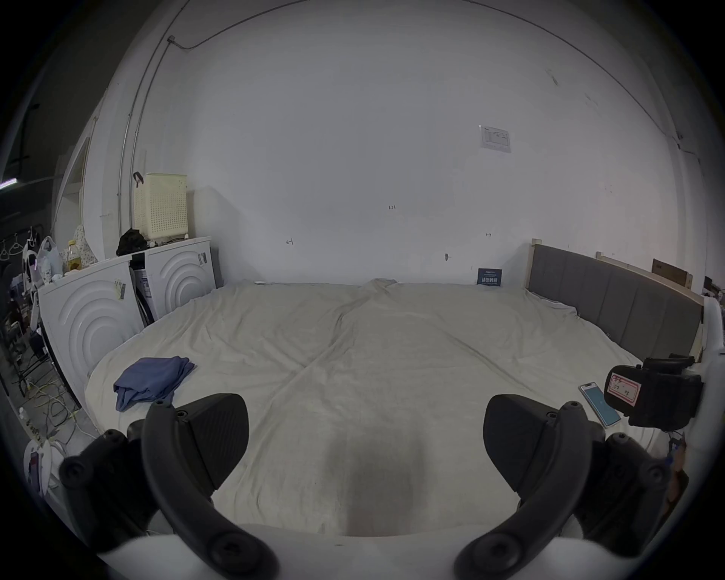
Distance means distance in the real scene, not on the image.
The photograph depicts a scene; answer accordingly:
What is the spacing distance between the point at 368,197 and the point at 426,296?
0.660 meters

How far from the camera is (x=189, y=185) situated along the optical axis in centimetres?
124.5

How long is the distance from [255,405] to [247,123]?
1693 millimetres

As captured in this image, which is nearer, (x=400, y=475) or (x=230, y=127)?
(x=400, y=475)

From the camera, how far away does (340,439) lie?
0.331 m

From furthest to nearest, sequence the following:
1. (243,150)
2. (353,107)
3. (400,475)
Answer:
(243,150), (353,107), (400,475)

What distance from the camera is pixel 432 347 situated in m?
0.615

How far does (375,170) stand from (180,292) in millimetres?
1368

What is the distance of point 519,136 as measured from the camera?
0.917m

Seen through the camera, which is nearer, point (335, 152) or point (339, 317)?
point (339, 317)

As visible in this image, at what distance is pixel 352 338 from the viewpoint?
2.177ft

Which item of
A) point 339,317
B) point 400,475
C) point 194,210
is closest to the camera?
point 400,475

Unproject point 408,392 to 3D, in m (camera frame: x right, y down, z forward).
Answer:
(0.105, 0.232, 0.451)

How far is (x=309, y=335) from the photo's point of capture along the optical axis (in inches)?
26.22

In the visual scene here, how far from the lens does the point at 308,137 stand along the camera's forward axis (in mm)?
1092

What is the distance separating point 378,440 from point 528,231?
147.1 cm

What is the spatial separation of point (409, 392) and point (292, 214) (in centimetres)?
120.9

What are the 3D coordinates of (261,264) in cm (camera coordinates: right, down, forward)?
(-70.0, -18.0, 138.2)

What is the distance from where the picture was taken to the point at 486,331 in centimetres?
67.7

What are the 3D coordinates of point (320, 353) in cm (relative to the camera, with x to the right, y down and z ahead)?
(-11.9, 17.6, 58.3)

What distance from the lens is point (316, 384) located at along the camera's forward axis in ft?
1.534

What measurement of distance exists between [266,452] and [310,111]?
1614 millimetres
